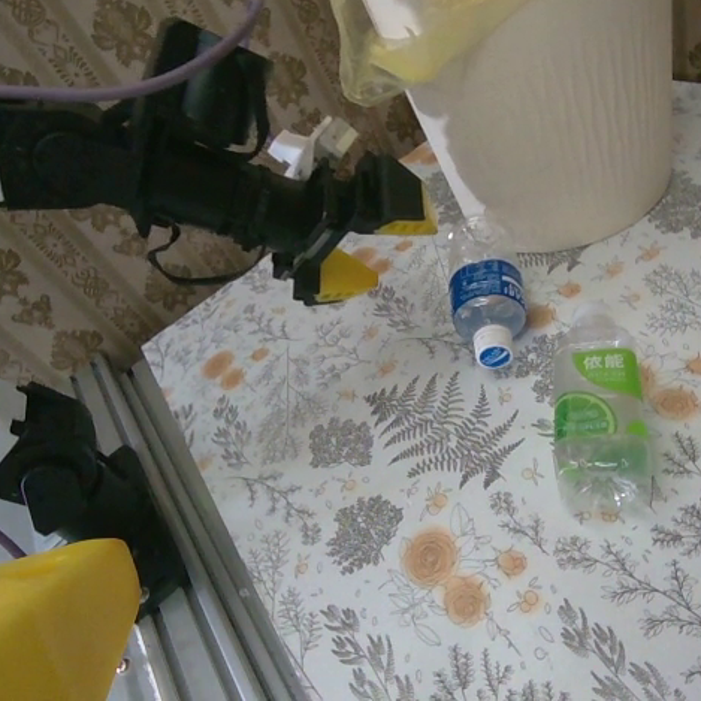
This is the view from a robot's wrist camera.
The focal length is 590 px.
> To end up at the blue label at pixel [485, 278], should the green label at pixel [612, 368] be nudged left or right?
Left.
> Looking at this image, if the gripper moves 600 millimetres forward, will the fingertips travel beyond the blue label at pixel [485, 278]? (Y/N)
Y.
